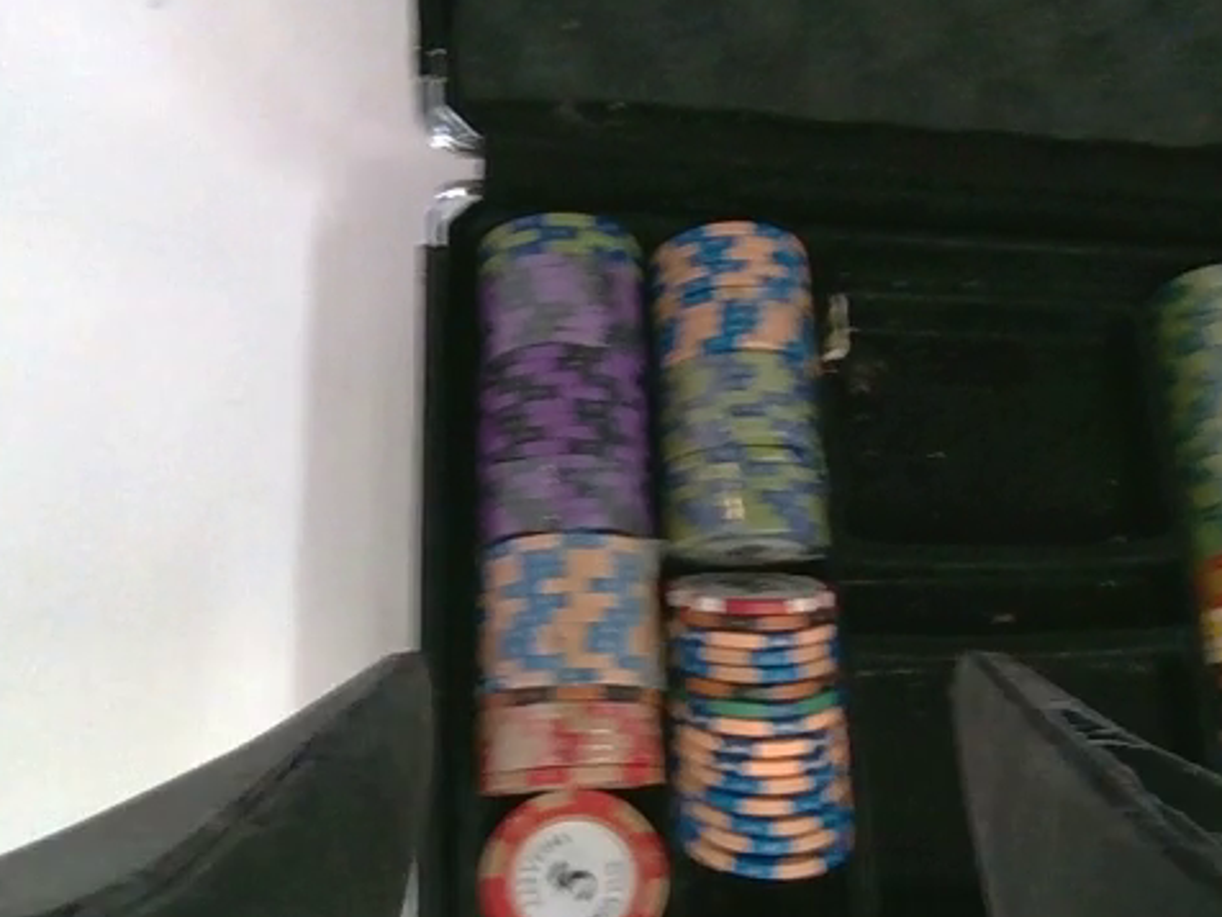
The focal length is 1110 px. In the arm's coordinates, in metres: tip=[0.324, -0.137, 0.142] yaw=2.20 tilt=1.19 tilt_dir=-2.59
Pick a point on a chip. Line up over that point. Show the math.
Chip: at (576, 872)
Spot straight below the gripper: (614, 756)
Gap right in the image ~ -0.005 m
Gap up in the image ~ -0.024 m
Image right, in the arm's axes = (cos(yaw), sin(yaw)) = (cos(2.20), sin(2.20)) = (-0.589, 0.808)
Image up, in the arm's axes = (-sin(yaw), cos(yaw)) = (-0.808, -0.589)
Move = gap right * image right + gap up * image up = -0.005 * (-0.589, 0.808) + (-0.024) * (-0.808, -0.589) = (0.022, 0.010) m
Goal = tip + move = (0.324, -0.137) + (0.022, 0.010) = (0.346, -0.127) m
Distance to move = sqrt(0.022**2 + 0.010**2) = 0.024 m
Lined up before the move (within 0.02 m)? 0.024 >= 0.02, so no
